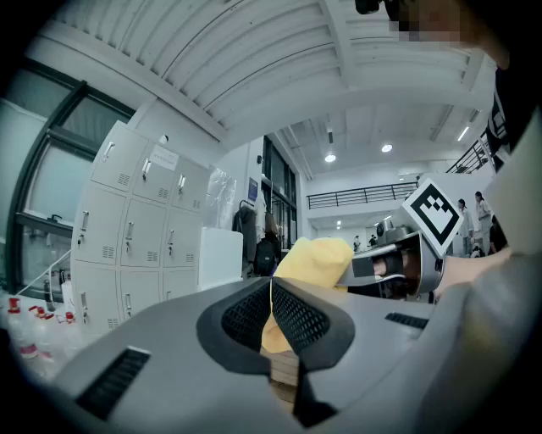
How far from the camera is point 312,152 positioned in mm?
5340

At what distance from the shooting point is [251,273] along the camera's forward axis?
7.146ft

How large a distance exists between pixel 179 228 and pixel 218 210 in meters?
0.509

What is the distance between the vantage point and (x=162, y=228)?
0.763 meters

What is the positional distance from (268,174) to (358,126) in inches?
176.45

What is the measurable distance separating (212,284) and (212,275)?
8.1 centimetres

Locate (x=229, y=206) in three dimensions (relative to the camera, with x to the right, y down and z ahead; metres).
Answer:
(-0.483, -0.102, 1.485)

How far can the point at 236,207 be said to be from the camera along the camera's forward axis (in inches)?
83.70

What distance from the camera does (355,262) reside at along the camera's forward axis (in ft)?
0.376

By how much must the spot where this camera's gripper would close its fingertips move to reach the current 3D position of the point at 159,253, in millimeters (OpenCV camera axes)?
(-789, 224, 615)

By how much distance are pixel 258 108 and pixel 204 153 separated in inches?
37.95

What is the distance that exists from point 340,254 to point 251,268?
2.324 m

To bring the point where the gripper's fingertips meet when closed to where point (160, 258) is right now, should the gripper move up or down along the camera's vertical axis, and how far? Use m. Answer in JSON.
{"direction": "down", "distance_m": 0.256}

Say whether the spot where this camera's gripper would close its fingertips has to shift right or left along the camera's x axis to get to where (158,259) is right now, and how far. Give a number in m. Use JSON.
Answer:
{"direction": "left", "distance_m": 0.794}

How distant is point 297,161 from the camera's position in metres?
5.648

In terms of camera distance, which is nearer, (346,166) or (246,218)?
(246,218)

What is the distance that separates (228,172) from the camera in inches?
79.07

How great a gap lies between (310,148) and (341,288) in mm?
6132

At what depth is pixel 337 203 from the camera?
6.205 meters

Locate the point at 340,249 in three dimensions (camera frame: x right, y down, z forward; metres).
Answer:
(0.069, 0.034, 0.114)

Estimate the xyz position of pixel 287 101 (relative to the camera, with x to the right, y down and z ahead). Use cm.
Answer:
(20.8, -131.2, 118.1)

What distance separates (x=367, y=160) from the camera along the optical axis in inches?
215.94

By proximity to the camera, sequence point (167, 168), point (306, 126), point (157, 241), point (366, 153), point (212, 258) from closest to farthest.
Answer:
point (157, 241), point (167, 168), point (212, 258), point (306, 126), point (366, 153)

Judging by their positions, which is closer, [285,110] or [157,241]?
[157,241]

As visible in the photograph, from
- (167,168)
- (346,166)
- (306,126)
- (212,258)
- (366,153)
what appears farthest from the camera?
(346,166)

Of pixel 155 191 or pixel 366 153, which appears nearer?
pixel 155 191

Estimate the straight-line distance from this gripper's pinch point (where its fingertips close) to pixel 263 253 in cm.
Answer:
169.9
